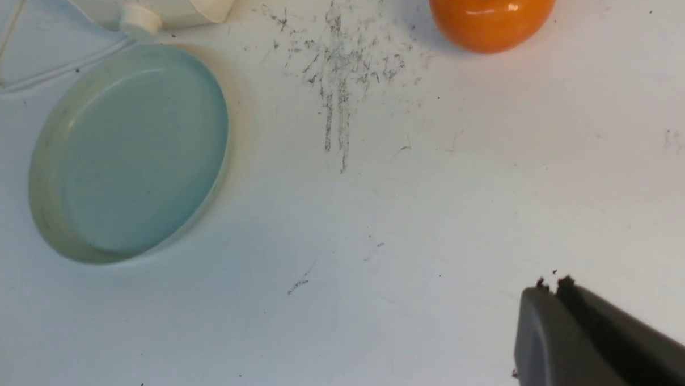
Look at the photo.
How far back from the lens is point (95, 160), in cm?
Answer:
I'd say 44.9 cm.
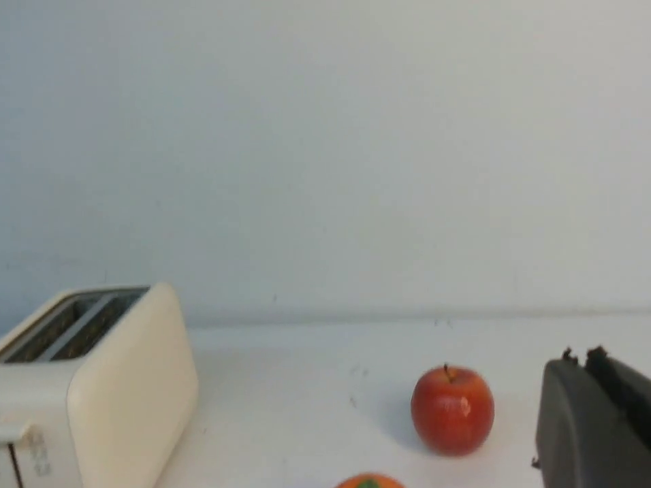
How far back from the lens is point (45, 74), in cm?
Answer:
I'd say 82.2 cm.
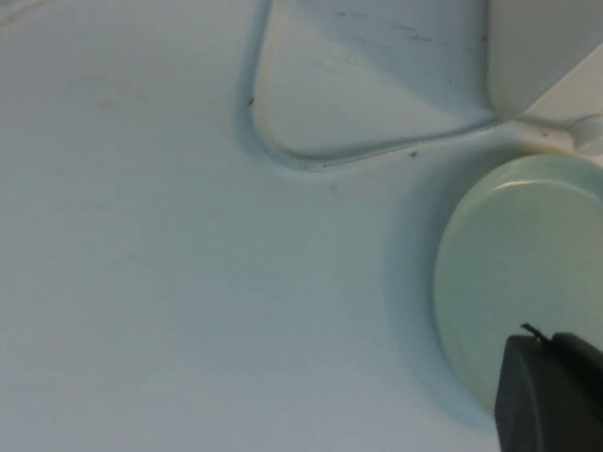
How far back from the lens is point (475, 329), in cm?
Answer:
I'd say 34.8 cm.
